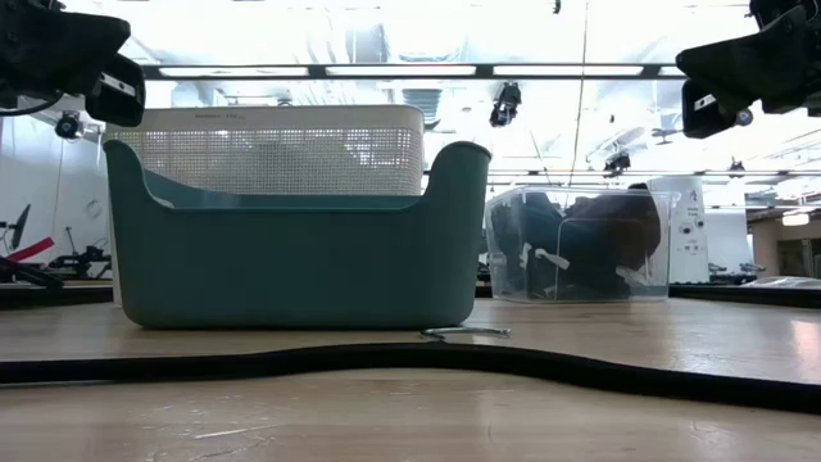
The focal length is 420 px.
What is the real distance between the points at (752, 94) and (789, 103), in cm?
3.0
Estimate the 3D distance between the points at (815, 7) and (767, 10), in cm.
3.7
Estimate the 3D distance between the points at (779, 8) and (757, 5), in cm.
1.9
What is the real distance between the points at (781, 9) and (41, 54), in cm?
57.9
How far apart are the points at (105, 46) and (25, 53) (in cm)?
5.1
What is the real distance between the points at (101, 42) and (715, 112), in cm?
53.6
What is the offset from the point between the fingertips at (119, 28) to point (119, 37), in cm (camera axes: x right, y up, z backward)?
-0.1, -0.6, -0.1
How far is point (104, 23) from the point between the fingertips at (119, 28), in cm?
0.9
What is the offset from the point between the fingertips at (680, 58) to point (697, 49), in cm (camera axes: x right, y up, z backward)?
0.9, 0.5, 0.6
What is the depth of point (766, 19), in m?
0.36
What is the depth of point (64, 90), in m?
0.35
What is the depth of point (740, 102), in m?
0.34
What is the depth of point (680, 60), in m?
0.33
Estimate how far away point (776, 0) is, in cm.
34.7
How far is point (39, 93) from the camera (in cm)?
34.4
